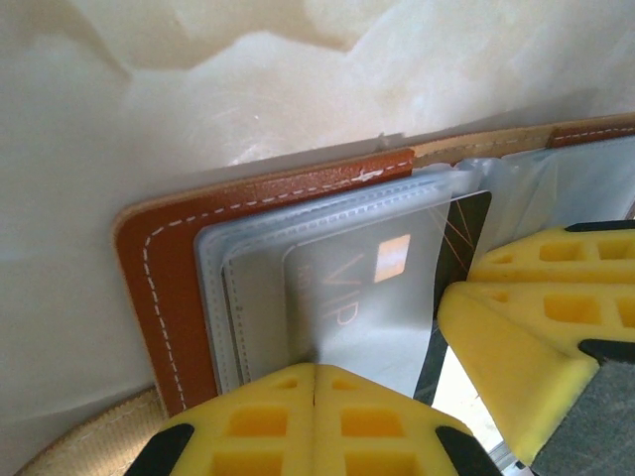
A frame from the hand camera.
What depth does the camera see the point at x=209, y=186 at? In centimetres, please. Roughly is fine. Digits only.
6
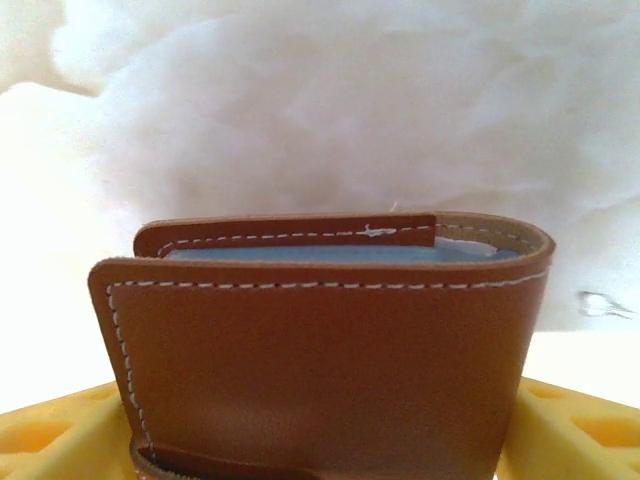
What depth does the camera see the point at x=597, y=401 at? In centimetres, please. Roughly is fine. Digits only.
7
